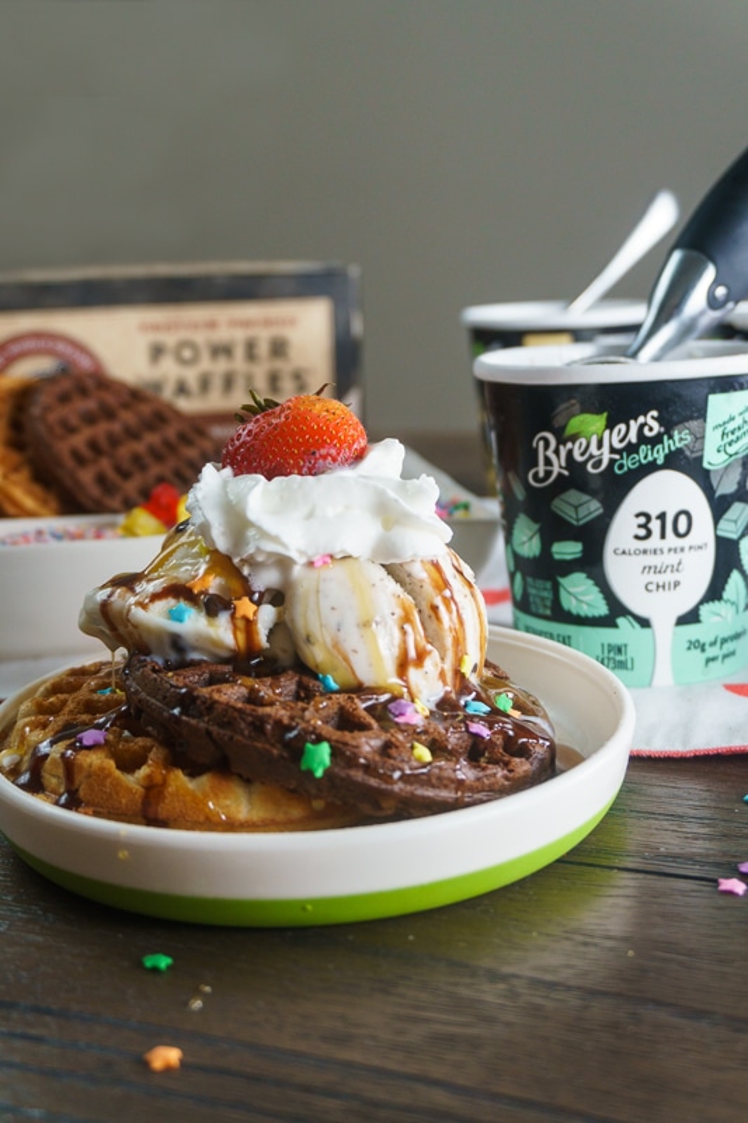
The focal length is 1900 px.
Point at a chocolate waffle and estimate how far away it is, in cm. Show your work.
Location: (350, 736)
Endpoints: (131, 706), (552, 769)
Apparent size = √((552 - 131)² + (769 - 706)²) = 426 px
Real size ≈ 9.5 cm
Depth = focal length × real size / apparent size = 1900 × 9.5 / 426 = 42.4 cm
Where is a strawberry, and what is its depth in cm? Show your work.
Location: (295, 437)
Endpoints: (225, 447), (365, 430)
Apparent size = √((365 - 225)² + (447 - 430)²) = 141 px
Real size ≈ 3.4 cm
Depth = focal length × real size / apparent size = 1900 × 3.4 / 141 = 45.8 cm
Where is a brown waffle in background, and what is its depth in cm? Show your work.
Location: (110, 441)
Endpoints: (24, 423), (216, 458)
Apparent size = √((216 - 24)² + (458 - 423)²) = 195 px
Real size ≈ 7.3 cm
Depth = focal length × real size / apparent size = 1900 × 7.3 / 195 = 71.1 cm
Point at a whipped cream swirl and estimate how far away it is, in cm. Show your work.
Location: (322, 514)
Endpoints: (192, 514), (434, 511)
Apparent size = √((434 - 192)² + (514 - 511)²) = 242 px
Real size ≈ 5.7 cm
Depth = focal length × real size / apparent size = 1900 × 5.7 / 242 = 44.8 cm
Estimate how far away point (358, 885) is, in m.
0.40
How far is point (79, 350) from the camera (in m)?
0.80
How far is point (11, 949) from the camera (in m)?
0.41
